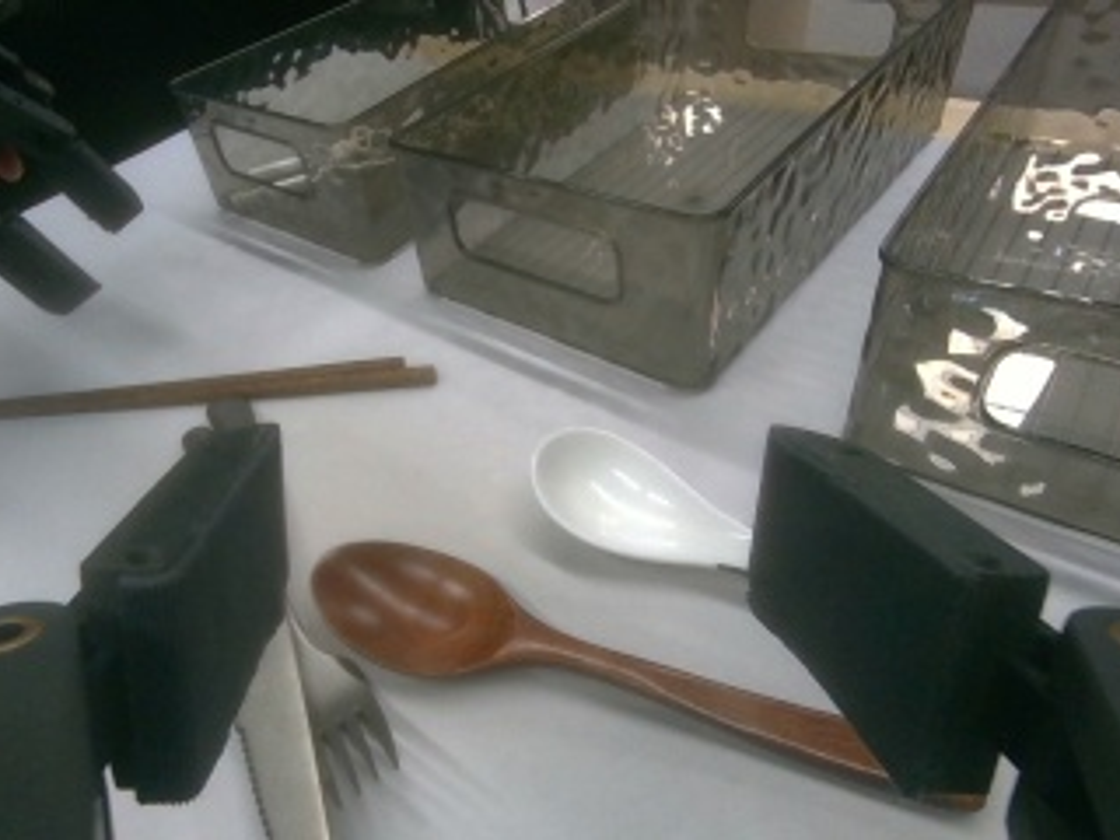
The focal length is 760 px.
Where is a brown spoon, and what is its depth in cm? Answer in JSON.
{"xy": [418, 607], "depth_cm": 22.3}
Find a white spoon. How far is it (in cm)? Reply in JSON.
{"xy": [617, 498], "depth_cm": 24.8}
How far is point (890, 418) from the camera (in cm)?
23.8
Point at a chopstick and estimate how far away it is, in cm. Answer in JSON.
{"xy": [372, 376], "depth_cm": 32.9}
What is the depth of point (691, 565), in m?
0.23
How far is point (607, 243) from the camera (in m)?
0.27
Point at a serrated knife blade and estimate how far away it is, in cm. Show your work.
Location: (274, 726)
Opposite edges: (241, 744), (310, 730)
Apparent size = √((310 - 241)² + (744 - 730)²) = 70 px
Real size ≈ 1.9 cm
Depth = focal length · real size / apparent size = 760 · 1.9 / 70 = 20.6 cm
